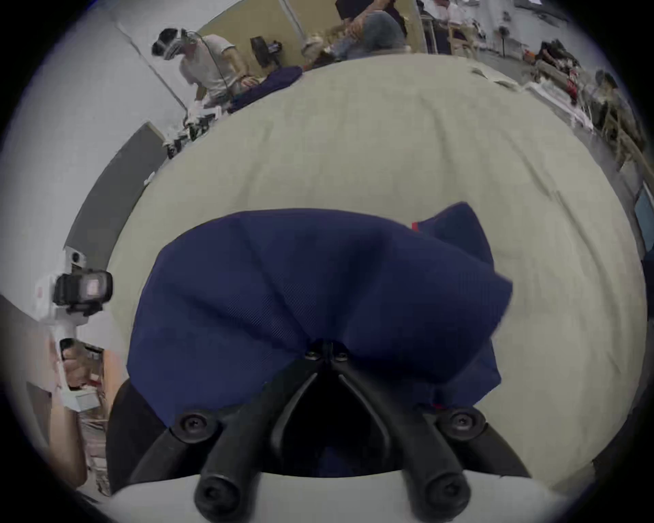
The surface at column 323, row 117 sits 25.0 centimeters from the camera.
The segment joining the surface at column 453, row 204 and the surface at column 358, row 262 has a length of 9.1 centimeters.
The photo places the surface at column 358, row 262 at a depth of 9.3 centimeters.
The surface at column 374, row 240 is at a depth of 9.1 centimeters.
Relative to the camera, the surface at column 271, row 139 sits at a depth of 27.3 centimeters.
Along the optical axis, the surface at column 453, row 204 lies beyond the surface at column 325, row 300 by 2.2 centimeters.
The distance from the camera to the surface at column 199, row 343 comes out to 9.7 centimeters.
